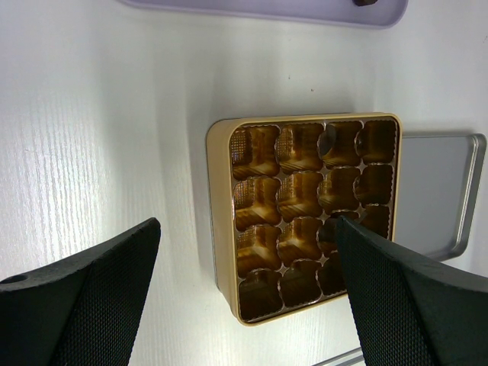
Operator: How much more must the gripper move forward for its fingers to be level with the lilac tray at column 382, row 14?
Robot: 26.0 centimetres
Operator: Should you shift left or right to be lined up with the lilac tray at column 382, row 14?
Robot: right
